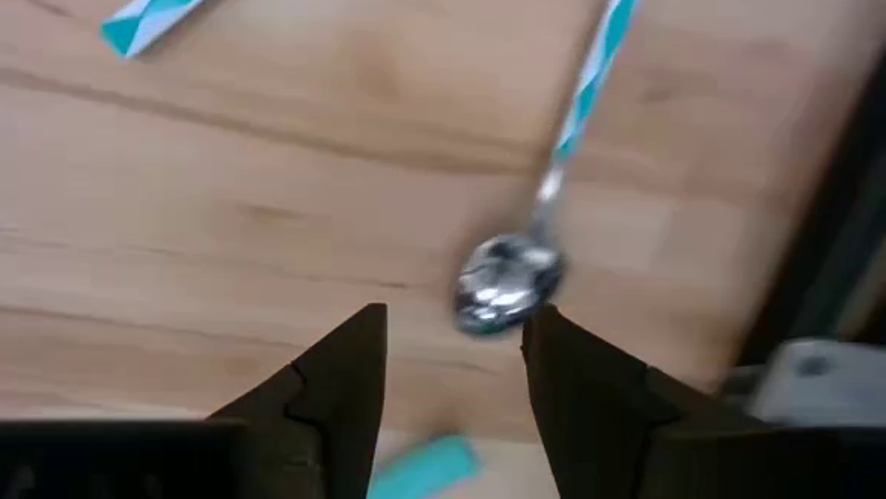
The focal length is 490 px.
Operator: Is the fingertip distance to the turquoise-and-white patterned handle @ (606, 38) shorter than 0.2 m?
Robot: Yes.
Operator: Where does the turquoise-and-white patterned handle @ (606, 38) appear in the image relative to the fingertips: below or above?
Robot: Above.
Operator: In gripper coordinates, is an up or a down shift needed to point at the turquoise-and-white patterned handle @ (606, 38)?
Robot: Up.
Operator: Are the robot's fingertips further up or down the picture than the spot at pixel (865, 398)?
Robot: Up.
